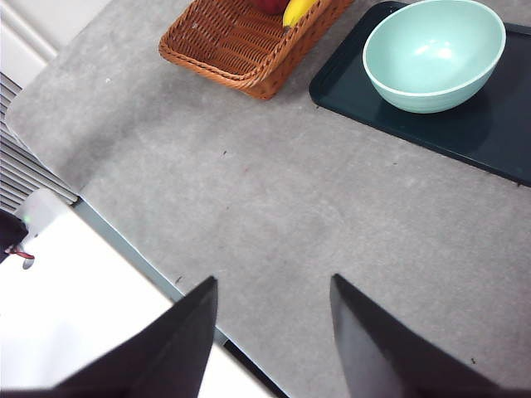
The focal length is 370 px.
[request] Pulling the dark tray located at 485,133 toward the side edge of the photo it's farthest from: left or right?
(A) right (B) left
[reply] B
[request] After mirroring the image top-to-bottom, is the dark tray located at 485,133 on the left or right side?
(A) right (B) left
[reply] A
